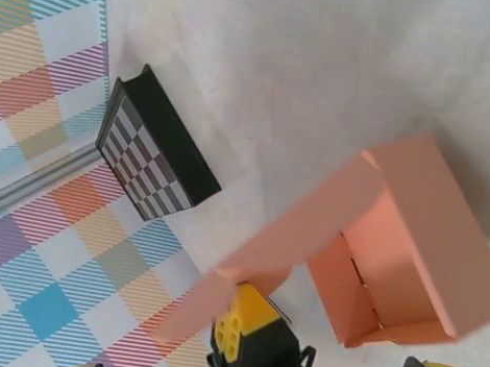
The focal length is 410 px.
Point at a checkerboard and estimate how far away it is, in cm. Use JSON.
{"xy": [146, 146], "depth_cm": 54.4}
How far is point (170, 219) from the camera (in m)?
0.84
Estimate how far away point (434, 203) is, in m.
0.20
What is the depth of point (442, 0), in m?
0.19
